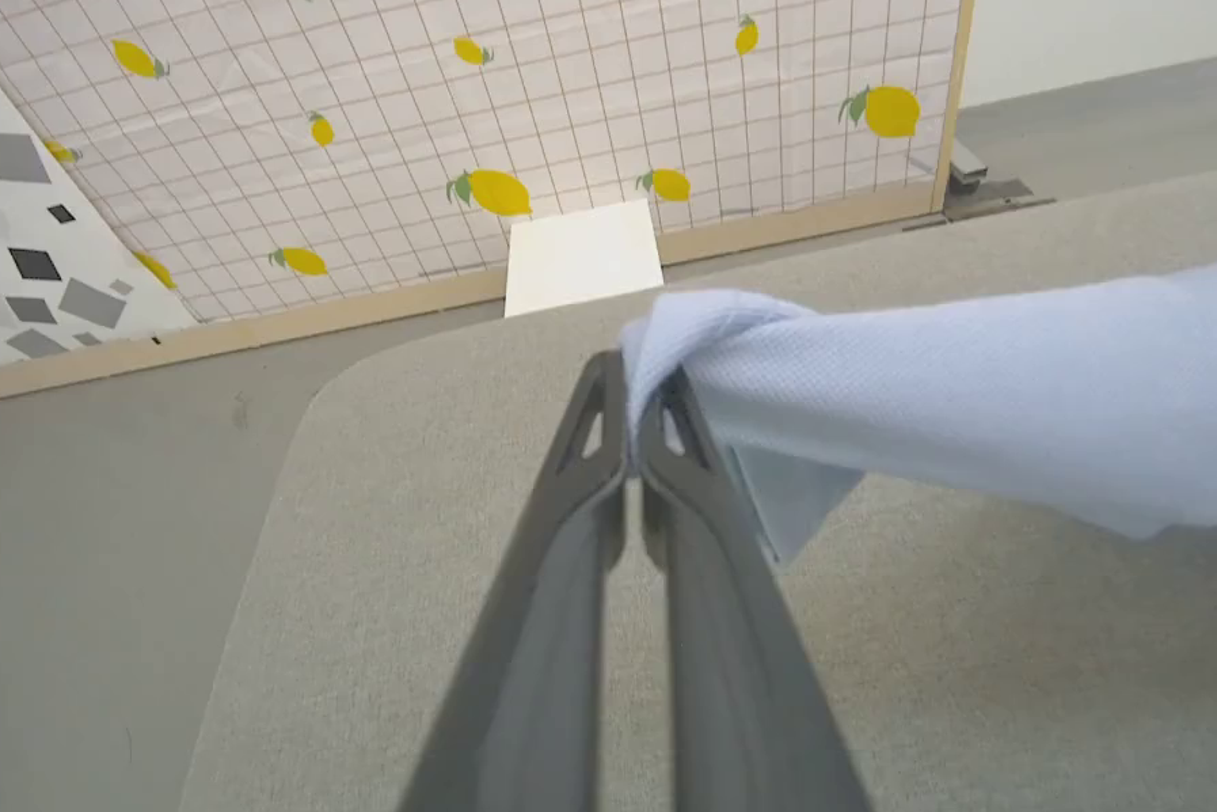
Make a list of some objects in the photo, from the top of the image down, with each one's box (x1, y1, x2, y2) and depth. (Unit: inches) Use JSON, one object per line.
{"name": "lemon print panel", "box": [113, 39, 170, 79], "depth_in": 32.2}
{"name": "lemon print panel", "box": [838, 86, 920, 137], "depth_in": 37.9}
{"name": "lemon print panel", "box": [446, 168, 532, 216], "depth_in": 39.4}
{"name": "lemon print panel", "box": [638, 168, 691, 202], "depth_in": 40.0}
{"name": "white box", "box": [505, 201, 663, 316], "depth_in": 37.5}

